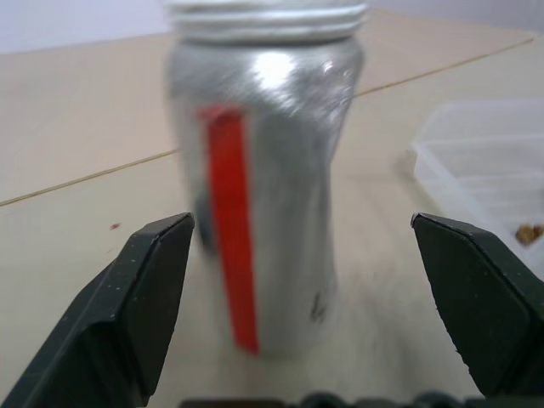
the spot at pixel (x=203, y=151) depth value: 0.075 m
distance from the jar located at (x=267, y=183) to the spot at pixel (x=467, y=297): 0.052 m
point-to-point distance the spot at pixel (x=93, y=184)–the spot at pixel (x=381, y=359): 0.203 m
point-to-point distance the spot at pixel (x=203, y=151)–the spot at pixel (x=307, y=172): 0.025 m
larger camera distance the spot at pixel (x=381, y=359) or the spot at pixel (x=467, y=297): The spot at pixel (x=381, y=359)
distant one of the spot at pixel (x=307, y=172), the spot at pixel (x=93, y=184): The spot at pixel (x=93, y=184)
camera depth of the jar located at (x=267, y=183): 0.078 m
